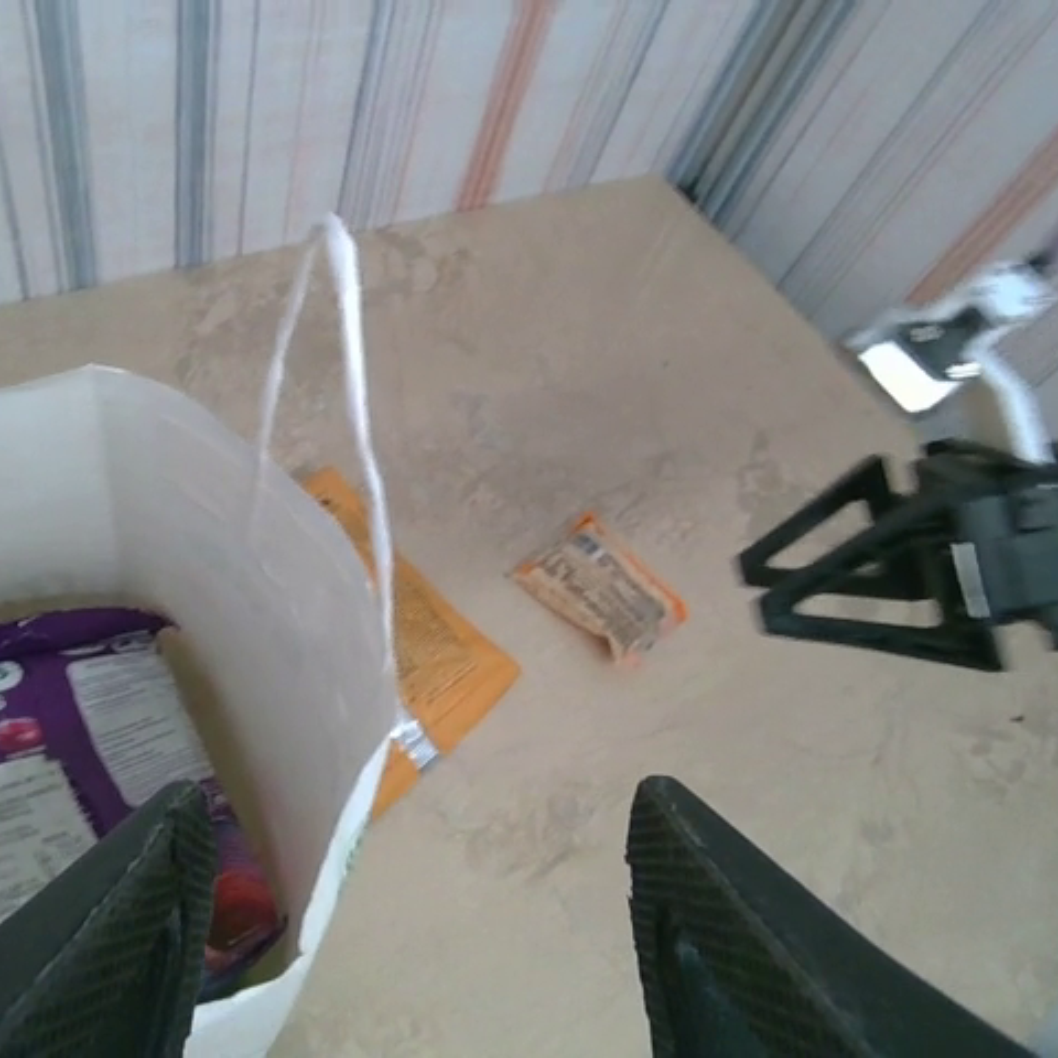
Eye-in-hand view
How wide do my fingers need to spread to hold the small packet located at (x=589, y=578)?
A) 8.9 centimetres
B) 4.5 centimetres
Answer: A
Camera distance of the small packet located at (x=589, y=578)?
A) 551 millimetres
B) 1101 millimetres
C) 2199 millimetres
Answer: A
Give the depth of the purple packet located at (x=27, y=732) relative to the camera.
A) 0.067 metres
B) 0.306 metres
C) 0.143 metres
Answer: B
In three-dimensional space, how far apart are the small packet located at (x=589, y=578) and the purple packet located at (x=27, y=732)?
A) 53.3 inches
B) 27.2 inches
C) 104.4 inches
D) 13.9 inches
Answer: D
